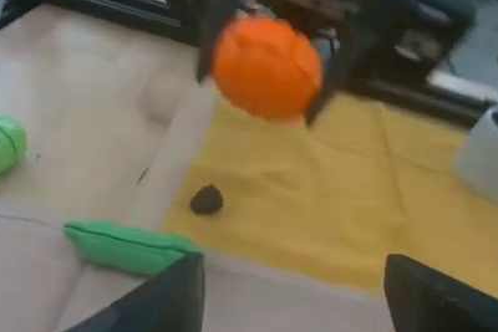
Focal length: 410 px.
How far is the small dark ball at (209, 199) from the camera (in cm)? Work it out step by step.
Real span ≈ 2.6 cm
Edges: (196, 212), (218, 191)
Apparent span = √((218 - 196)² + (212 - 191)²) = 30 px
Depth = focal length × real span / apparent span = 410 × 2.6 / 30 = 35.5 cm
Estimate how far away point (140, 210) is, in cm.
33.0
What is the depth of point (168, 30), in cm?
56.2
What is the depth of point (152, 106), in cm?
44.0
